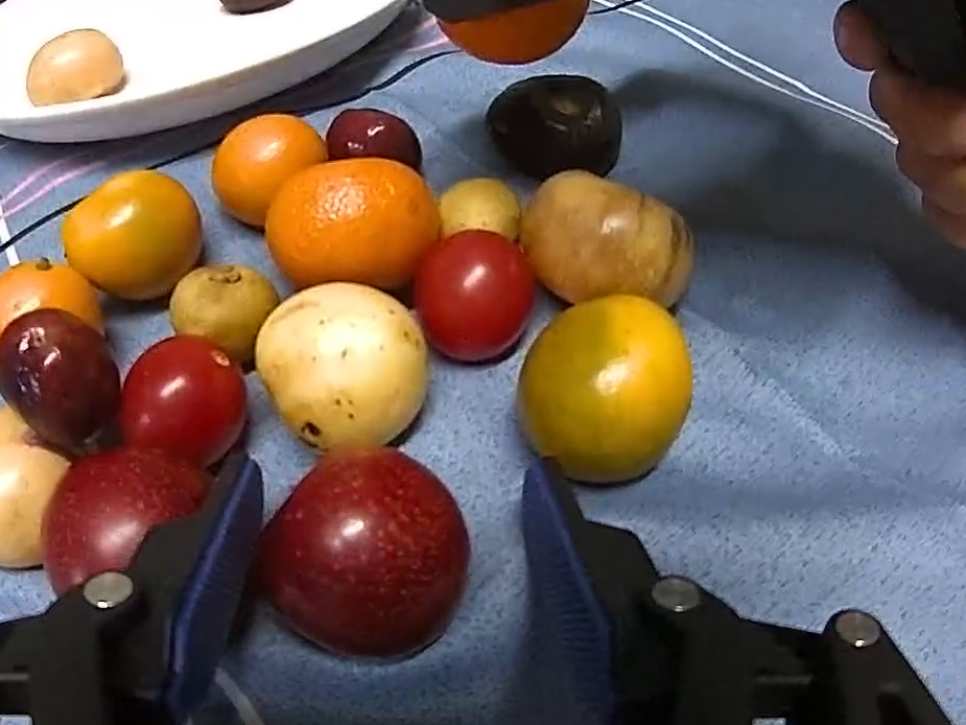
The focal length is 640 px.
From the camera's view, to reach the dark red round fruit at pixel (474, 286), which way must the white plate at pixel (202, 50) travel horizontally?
Right.
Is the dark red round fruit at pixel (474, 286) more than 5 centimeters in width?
No.
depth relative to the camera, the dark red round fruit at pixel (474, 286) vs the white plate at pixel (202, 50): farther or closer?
Closer.
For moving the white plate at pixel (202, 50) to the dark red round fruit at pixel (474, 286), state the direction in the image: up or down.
Down.
